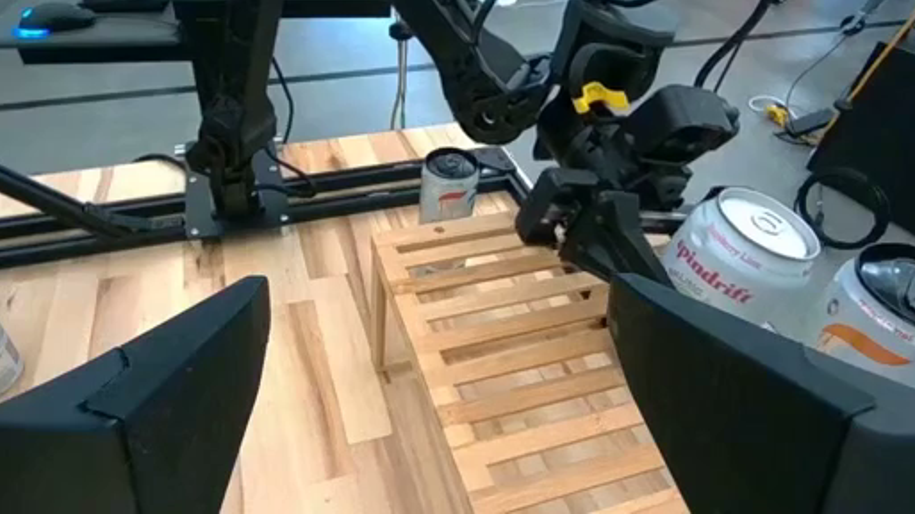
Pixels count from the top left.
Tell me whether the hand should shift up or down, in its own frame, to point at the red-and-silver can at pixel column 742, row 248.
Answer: down
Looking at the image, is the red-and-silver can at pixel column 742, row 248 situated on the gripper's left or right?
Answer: right
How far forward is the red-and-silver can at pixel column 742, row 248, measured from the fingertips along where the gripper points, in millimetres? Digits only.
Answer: 166
